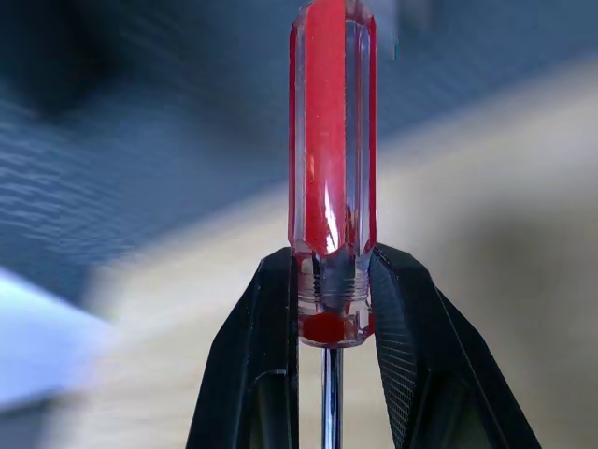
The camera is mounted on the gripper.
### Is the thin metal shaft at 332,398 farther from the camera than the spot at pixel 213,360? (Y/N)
Y

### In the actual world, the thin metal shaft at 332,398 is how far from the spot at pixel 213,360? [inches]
2.0 inches

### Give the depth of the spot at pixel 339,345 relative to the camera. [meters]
0.094 meters

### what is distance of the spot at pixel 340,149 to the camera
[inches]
3.5 inches

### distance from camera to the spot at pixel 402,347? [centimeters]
6.8 centimeters

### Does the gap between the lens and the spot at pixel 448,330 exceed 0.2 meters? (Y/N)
N

